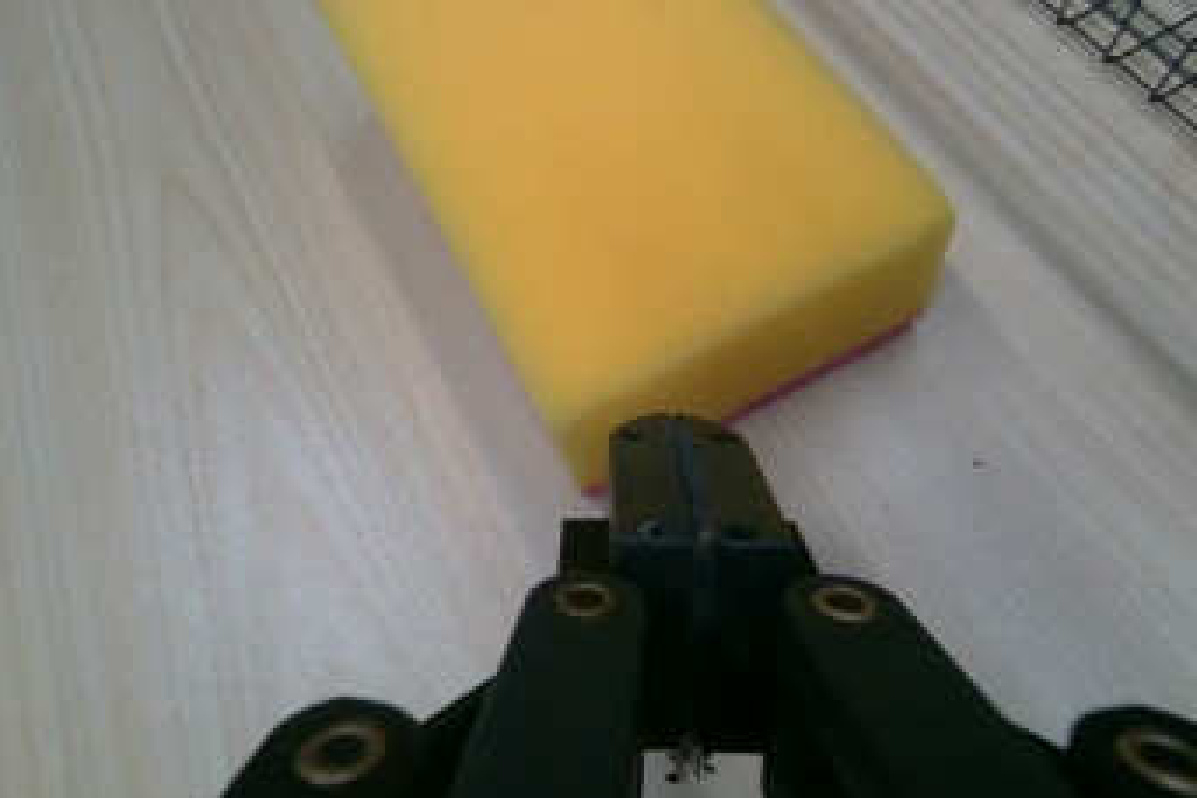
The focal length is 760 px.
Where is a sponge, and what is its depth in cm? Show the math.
Pixel: (691, 215)
Edge pixels: (451, 252), (814, 55)
Apparent size = √((814 - 451)² + (252 - 55)²) = 413 px
True size ≈ 6.8 cm
Distance = focal length · true size / apparent size = 760 · 6.8 / 413 = 12.5 cm
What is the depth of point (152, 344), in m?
0.158
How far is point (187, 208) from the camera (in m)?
0.171
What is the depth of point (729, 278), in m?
0.111
